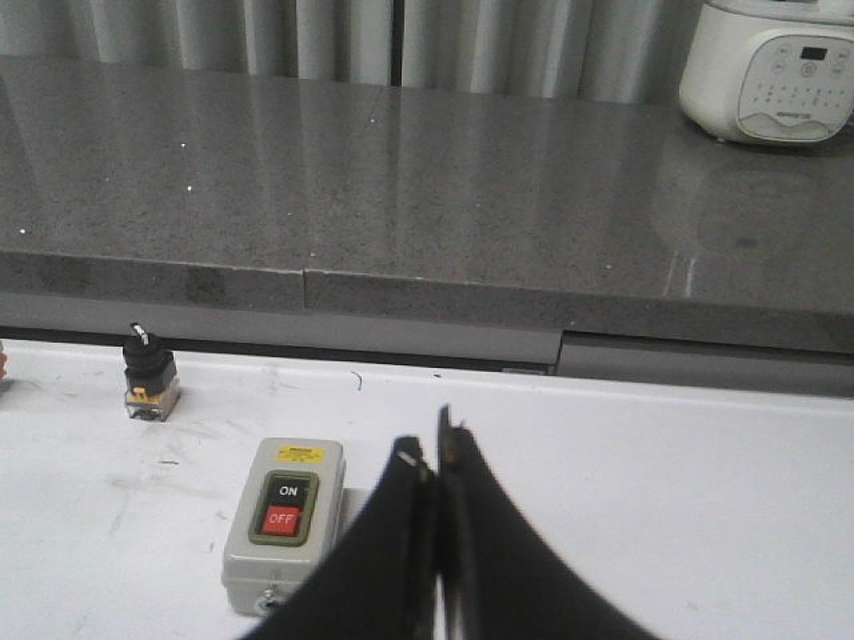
the black selector switch width ... 3.8cm
range to the grey switch box ... 37.3cm
depth to the black selector switch ... 49.1cm
